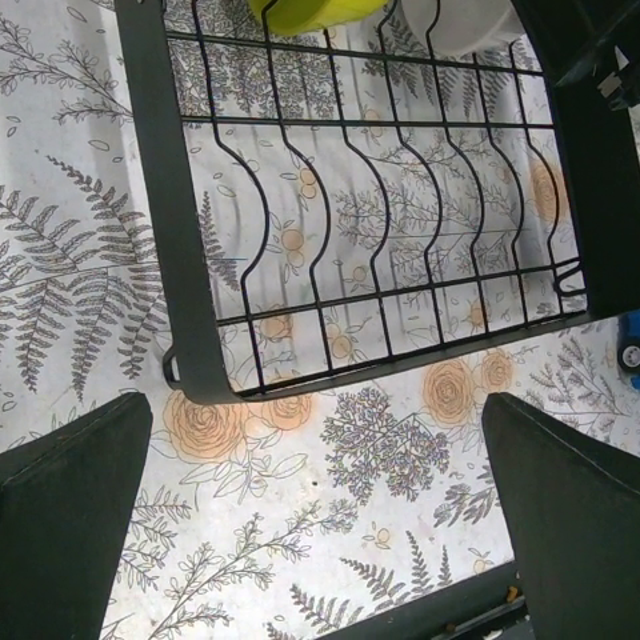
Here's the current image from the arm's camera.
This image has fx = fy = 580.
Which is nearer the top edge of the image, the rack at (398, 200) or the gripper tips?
the rack at (398, 200)
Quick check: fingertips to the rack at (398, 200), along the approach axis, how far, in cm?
18.8
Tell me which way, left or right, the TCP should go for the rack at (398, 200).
right
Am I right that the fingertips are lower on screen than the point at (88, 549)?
no
